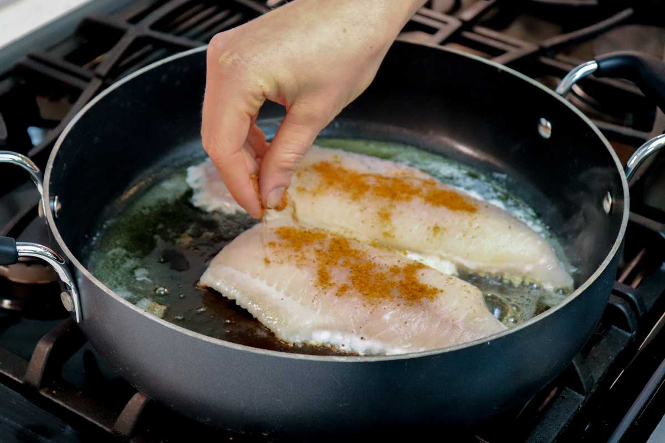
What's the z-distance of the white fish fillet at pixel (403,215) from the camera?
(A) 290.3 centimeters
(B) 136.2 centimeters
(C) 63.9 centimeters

(C)

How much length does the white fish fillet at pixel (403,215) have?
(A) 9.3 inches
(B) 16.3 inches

(A)

